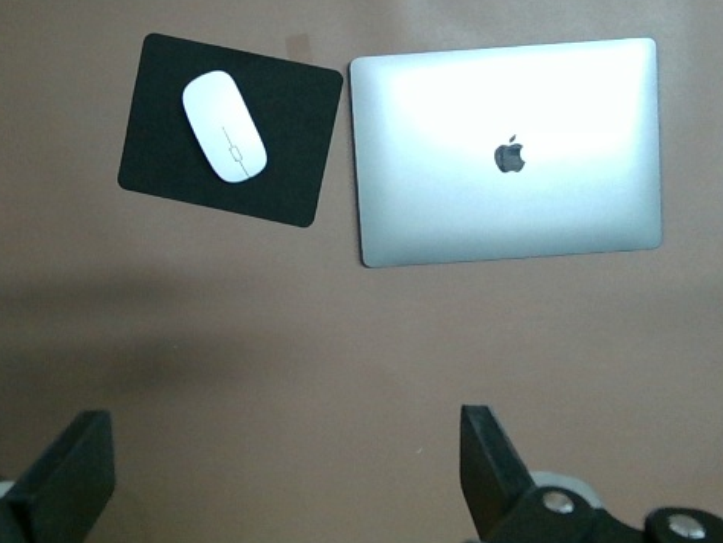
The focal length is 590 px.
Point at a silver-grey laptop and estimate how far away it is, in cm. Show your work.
Location: (499, 153)
Endpoints: (355, 163), (658, 142)
Apparent size = √((658 − 355)² + (163 − 142)²) = 304 px
Physical size ≈ 30.2 cm
Distance from the camera = focal length × physical size / apparent size = 590 × 30.2 / 304 = 58.6 cm
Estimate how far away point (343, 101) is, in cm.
59.9
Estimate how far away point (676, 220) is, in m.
0.597
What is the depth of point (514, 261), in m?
0.605
